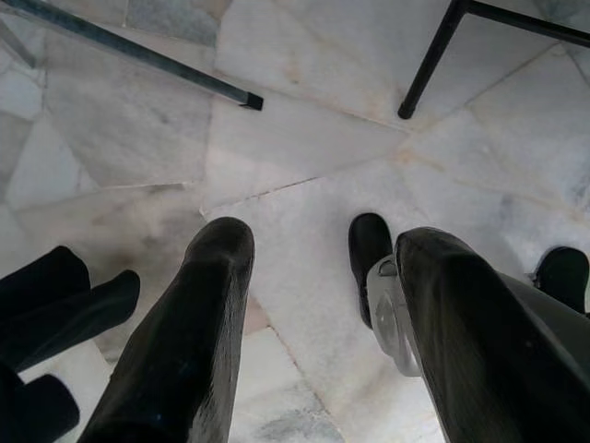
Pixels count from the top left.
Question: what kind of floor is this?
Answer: it's a pale, marble-like stone floor made of irregular pieces.

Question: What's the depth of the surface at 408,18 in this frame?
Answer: 60.7 cm

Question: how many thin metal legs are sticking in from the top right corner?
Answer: just one

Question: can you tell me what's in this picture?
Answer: a view looking down past two dark gripper fingers, with a dark shoe, some other dark shapes and a few thin metal legs around them.

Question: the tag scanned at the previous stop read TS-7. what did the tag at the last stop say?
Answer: the tag at the last stop read TS-7.

